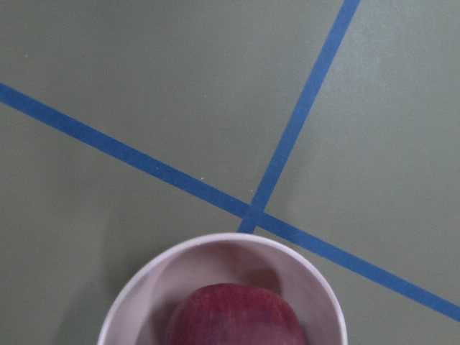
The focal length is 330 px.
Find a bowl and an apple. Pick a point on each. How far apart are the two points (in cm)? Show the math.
Bowl: at (139, 291), depth ≈ 18.5 cm
Apple: at (234, 317), depth ≈ 15.8 cm
Offset in the image plane ≈ 5.2 cm
Depth offset = 18.5 - 15.8 = 2.7 cm
Distance = √(offset in the image plane² + depth offset²) = √(5.2² + 2.7²) = 5.9 cm
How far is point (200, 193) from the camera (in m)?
0.212
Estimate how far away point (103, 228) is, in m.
0.204
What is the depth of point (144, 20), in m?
0.204
